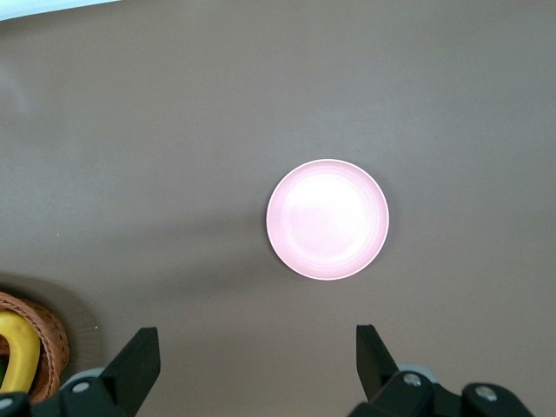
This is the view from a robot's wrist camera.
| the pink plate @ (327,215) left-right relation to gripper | right |
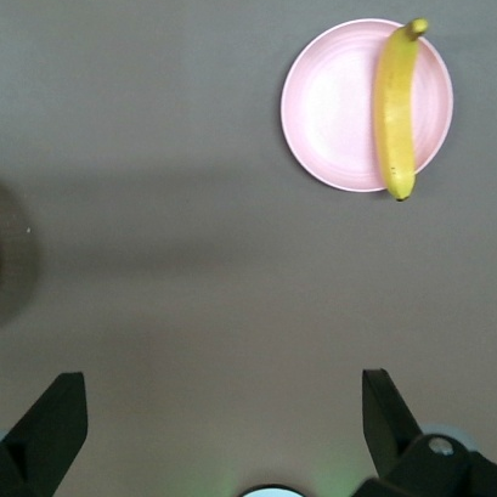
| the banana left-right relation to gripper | right |
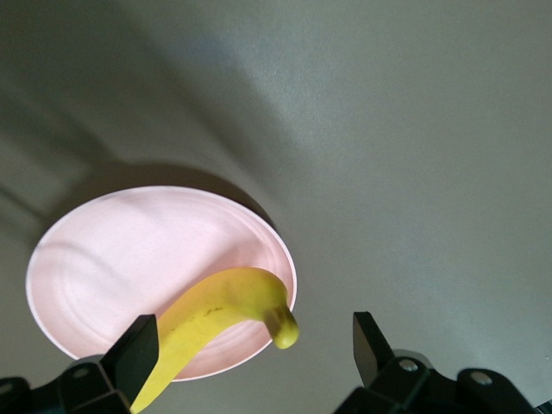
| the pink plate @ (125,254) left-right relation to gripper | left |
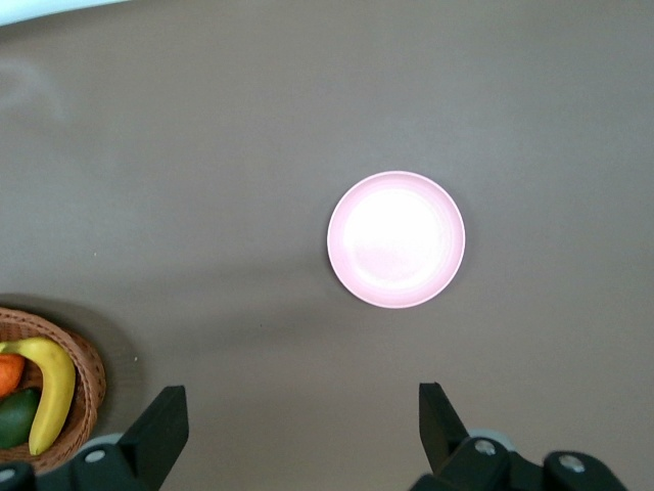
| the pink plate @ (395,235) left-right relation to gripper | right |
